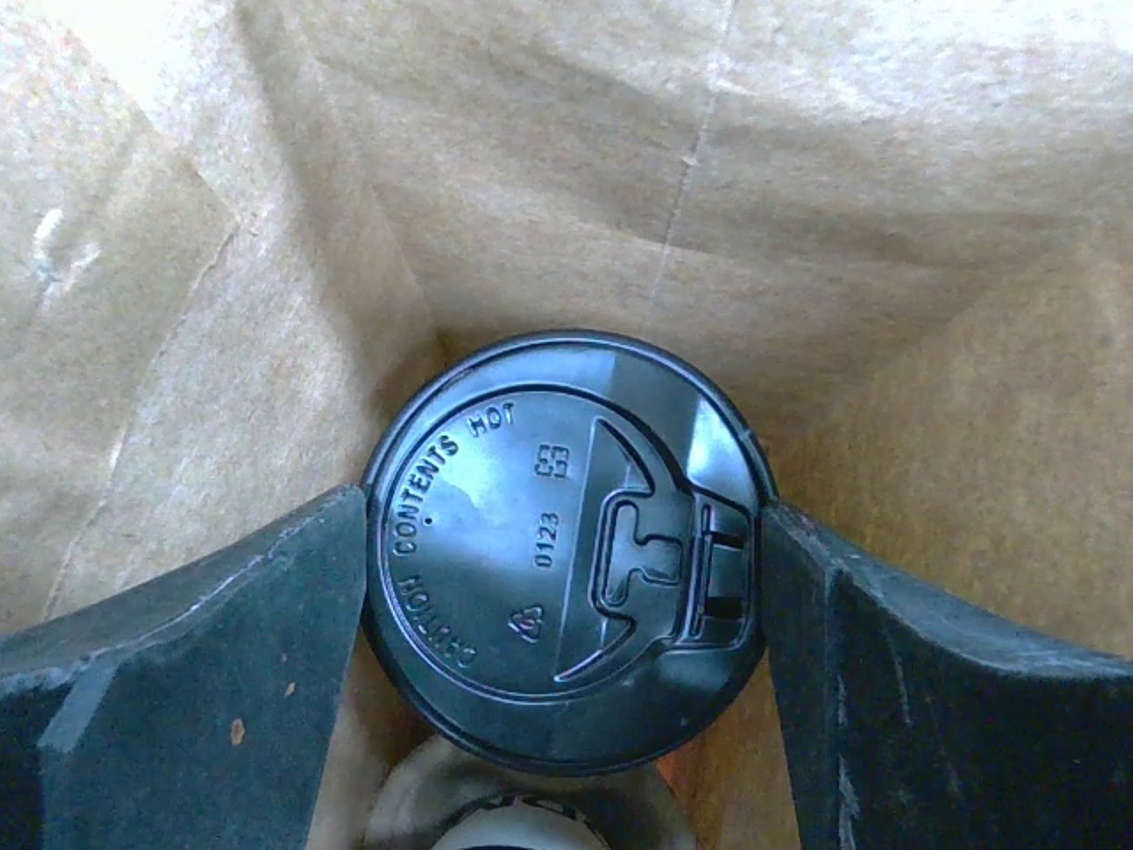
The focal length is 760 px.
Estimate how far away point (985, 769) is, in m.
0.060
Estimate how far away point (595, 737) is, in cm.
14.1
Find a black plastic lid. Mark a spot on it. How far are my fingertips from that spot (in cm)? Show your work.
Where the fingertips would meet: pixel (560, 512), depth ≈ 14.9 cm
Black plastic lid: pixel (569, 486), depth ≈ 14.8 cm
Forward = object depth − fingertip depth = 14.8 − 14.9 = -0.1 cm
Right of the fingertips ≈ 0.2 cm
Down from the fingertips ≈ -0.5 cm
Distance = √(forward² + right² + down²) = √((-0.1)² + 0.2² + (-0.5)²) = 0.5 cm
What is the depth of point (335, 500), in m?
0.133
